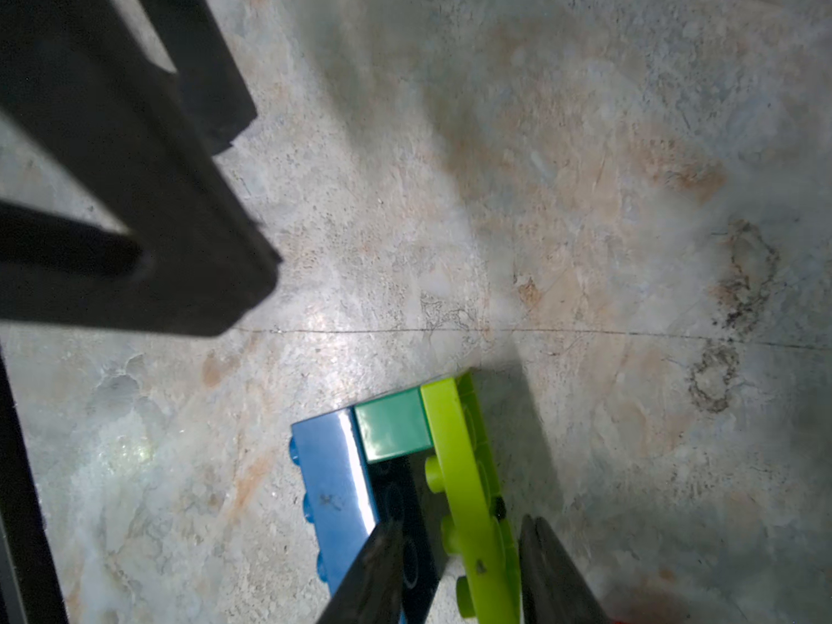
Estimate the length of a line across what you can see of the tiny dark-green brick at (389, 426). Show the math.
Physical span ≈ 2.0 cm
Opposite edges: (359, 434), (427, 417)
Span in the image = √((427 - 359)² + (434 - 417)²) = 70 px
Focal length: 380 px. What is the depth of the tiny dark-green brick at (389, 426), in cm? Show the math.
Distance from the camera = focal length × physical span / span in the image = 380 × 2.0 / 70 = 10.9 cm
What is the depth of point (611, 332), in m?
0.117
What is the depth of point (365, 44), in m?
0.131
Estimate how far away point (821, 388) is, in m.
0.108
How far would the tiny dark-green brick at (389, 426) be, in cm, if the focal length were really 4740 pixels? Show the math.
Distance from the camera = focal length × physical span / span in the image = 4740 × 2.0 / 70 = 135.4 cm
